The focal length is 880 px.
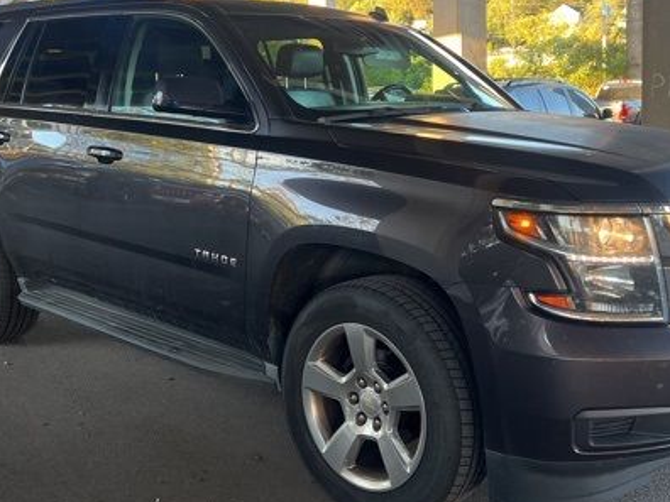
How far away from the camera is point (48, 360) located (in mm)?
5209

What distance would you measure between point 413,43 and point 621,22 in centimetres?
3971

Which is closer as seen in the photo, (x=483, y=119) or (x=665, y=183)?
(x=665, y=183)

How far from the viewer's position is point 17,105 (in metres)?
5.06

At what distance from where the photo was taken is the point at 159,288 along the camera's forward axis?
162 inches

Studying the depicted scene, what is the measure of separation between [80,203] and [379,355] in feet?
6.65

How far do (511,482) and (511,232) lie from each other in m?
0.81

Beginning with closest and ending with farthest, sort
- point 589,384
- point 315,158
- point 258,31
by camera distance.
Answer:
point 589,384
point 315,158
point 258,31

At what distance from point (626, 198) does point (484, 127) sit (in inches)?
36.7

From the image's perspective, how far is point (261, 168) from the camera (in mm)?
3547

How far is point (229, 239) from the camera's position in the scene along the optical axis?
3.68 m

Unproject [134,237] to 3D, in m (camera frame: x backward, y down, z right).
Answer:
(-4.16, -0.07, -0.93)

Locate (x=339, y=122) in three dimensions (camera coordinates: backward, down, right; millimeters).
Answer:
(-3573, -525, 17)

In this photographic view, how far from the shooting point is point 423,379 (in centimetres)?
297

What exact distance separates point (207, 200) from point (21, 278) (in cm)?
189

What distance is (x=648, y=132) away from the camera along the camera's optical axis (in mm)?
3559

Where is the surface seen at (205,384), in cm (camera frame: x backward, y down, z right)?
(-482, 71, -69)

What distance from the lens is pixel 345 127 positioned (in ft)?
11.2

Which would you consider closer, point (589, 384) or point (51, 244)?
point (589, 384)

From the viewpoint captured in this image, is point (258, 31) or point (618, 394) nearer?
point (618, 394)

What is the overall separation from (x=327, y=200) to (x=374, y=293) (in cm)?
42

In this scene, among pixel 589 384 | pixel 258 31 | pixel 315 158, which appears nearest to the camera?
pixel 589 384

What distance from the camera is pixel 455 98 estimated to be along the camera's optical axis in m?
4.36
